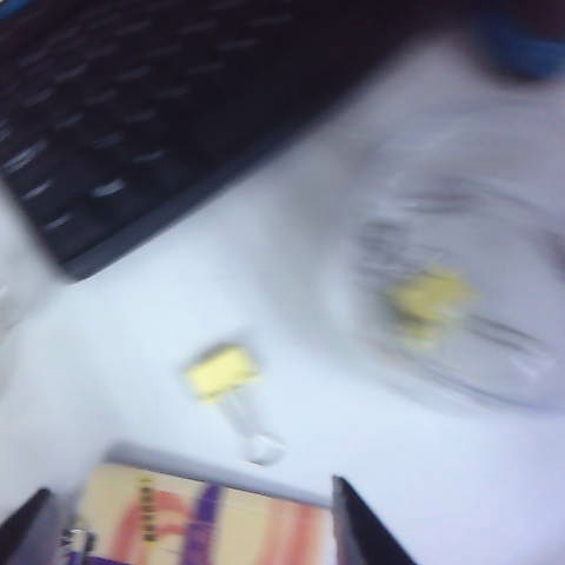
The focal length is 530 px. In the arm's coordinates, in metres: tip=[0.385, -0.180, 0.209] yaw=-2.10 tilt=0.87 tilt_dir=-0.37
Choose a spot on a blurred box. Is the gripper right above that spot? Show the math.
Blurred box: pixel (553, 377)
Spot straight below the gripper: (280, 488)
Error right in the picture ≈ 0.108 m
Error up in the picture ≈ 0.045 m
Picture right, in the arm's axes = (cos(yaw), sin(yaw)) = (cos(-2.10), sin(-2.10)) = (-0.505, -0.863)
Picture up, in the arm's axes = (-sin(yaw), cos(yaw)) = (0.863, -0.505)
Move = error right × picture right + error up × picture up = 0.108 × (-0.505, -0.863) + 0.045 × (0.863, -0.505) = (-0.016, -0.116) m
Target = tip + move = (0.385, -0.180) + (-0.016, -0.116) = (0.369, -0.296) m
Distance to move = √((-0.016)² + (-0.116)²) = 0.117 m
Lined up (within 0.02 m)? 0.117 ≥ 0.02, so no
